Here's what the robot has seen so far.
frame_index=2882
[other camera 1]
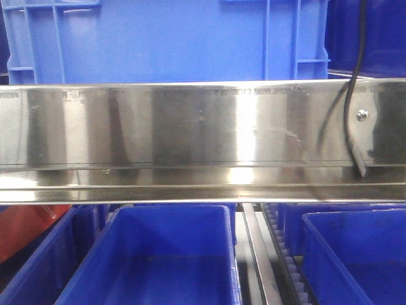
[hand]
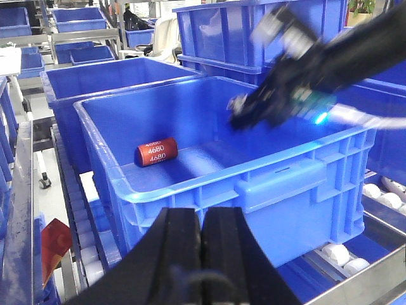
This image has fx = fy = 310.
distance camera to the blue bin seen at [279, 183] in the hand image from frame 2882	32.1 cm
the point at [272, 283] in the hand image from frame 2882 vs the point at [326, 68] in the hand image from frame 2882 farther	the point at [326, 68] in the hand image from frame 2882
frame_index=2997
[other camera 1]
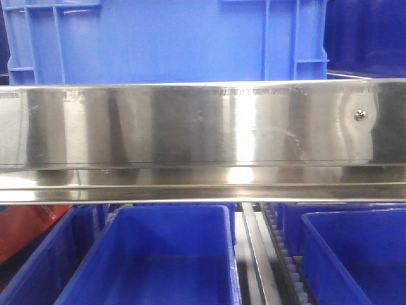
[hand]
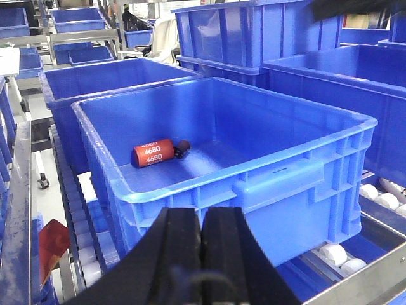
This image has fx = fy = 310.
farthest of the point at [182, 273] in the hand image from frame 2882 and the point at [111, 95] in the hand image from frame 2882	the point at [111, 95] in the hand image from frame 2882
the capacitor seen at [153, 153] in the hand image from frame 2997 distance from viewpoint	65.4 cm
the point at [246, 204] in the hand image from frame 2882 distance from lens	31.0 cm
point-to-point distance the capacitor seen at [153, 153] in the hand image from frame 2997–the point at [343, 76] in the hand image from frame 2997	39.7 cm
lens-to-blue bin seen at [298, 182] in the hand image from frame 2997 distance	33.4 cm
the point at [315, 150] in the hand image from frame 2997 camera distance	34.9 cm
